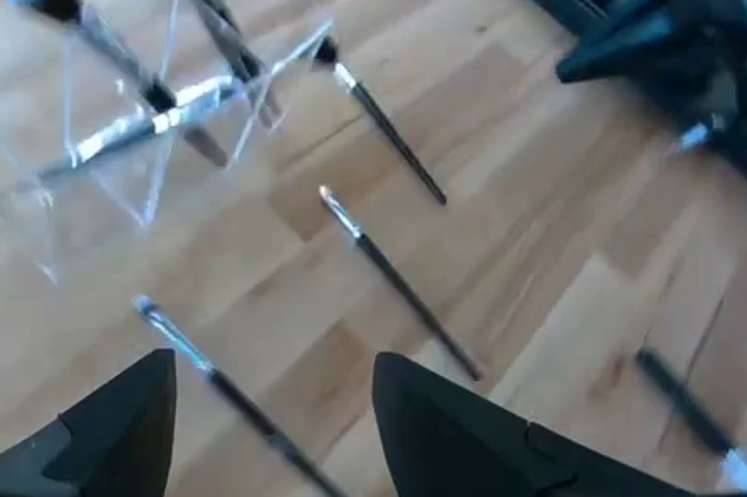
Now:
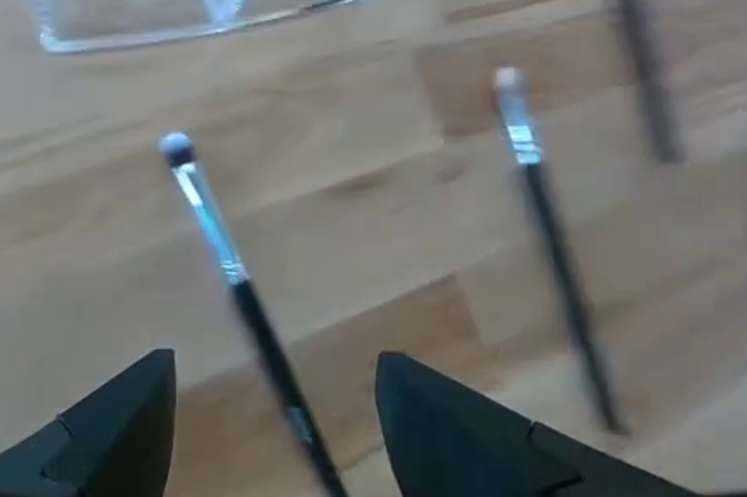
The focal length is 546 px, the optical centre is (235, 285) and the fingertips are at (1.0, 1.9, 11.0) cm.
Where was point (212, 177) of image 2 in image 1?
[171, 313]
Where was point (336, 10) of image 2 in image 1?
[210, 189]
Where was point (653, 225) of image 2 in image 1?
[449, 246]
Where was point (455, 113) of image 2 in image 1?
[303, 223]
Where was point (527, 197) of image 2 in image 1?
[365, 256]
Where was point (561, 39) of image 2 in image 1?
[349, 156]
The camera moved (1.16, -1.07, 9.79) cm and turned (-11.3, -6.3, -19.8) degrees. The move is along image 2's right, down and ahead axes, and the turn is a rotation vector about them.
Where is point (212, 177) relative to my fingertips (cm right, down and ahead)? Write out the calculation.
Match in image 1: (171, 313)
Lens distortion: small
With the camera's turn undone = (171, 313) rotated by (11.3, 6.3, 19.8) degrees = (243, 194)
Disparity in x = 243 - 212 = 31 px
Pixels from centre = 243 - 235 = 8 px
Depth = (focal length * move right - pixels from centre * move ahead) / disparity = (546 * 1.16 - 8 * 9.79) / 31 = (633.36 - 78.32) / 31 = 555.04 / 31 = 17.9 cm
Right of the camera = (x - centre x) * depth / focal length = (212 - 235) * 17.9 / 546 = -0.8 cm
Down from the camera = (y - centre y) * depth / focal length = (177 - 285) * 17.9 / 546 = -3.5 cm
Offset = (right, down, depth) - fingertips = (-0.8, -3.5, 17.9) - (1.0, 1.9, 11.0) = (-1.8, -5.4, 6.9) cm
Would the fingertips close on that exact spot? no
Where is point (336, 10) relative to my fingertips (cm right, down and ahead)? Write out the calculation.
Match in image 1: (210, 189)
Lens distortion: small
With the camera's turn undone = (210, 189) rotated by (11.3, 6.3, 19.8) degrees = (325, 81)
Disparity in y = 81 - 10 = 71 px
Pixels from centre = 81 - 285 = -204 px
Depth = (focal length * move down - pixels from centre * move ahead) / disparity = (546 * (-1.07) - (-204) * 9.79) / 71 = (-584.22 - (-1997.16)) / 71 = 1412.94 / 71 = 19.9 cm
Right of the camera = (x - centre x) * depth / focal length = (336 - 235) * 19.9 / 546 = 3.7 cm
Down from the camera = (y - centre y) * depth / focal length = (10 - 285) * 19.9 / 546 = -10.0 cm
Offset = (right, down, depth) - fingertips = (3.7, -10.0, 19.9) - (1.0, 1.9, 11.0) = (2.7, -11.9, 8.9) cm
Would the fingertips close on that exact spot? no
